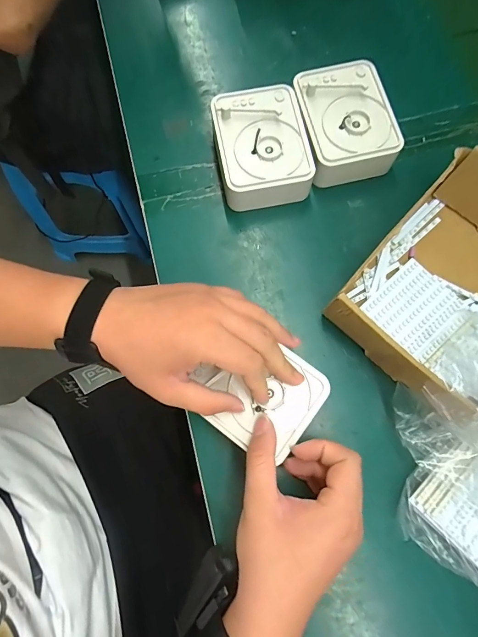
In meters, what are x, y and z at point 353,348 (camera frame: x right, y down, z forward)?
(0.122, 0.032, 0.384)

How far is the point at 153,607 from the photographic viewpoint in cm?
38.6

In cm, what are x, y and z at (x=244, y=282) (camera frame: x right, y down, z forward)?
(0.6, -4.0, 39.7)

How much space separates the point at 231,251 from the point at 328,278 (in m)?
0.11

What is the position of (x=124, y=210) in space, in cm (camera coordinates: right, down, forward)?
(-27.7, -26.1, 87.2)

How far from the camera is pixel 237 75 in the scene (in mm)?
468

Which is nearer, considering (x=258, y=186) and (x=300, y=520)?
(x=300, y=520)

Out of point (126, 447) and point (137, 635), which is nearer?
point (137, 635)

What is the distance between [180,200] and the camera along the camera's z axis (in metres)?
0.42

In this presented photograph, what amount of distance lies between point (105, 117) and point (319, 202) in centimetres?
34.8

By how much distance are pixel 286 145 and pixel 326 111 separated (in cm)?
6.3

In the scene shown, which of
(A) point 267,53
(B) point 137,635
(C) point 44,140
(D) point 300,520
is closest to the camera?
(D) point 300,520

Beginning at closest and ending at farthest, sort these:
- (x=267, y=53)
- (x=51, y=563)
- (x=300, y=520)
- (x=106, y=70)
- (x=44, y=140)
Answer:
(x=300, y=520) < (x=51, y=563) < (x=267, y=53) < (x=106, y=70) < (x=44, y=140)

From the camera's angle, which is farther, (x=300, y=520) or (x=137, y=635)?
(x=137, y=635)

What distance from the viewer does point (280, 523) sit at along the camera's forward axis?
267 mm

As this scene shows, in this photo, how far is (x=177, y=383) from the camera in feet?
0.95

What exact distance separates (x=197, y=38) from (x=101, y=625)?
0.68 m

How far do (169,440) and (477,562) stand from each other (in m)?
0.34

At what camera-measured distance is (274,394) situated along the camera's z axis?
33.1cm

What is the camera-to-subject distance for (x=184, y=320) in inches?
10.63

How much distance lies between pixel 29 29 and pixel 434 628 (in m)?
0.69

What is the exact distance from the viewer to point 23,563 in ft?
1.02

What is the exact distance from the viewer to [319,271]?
401 mm
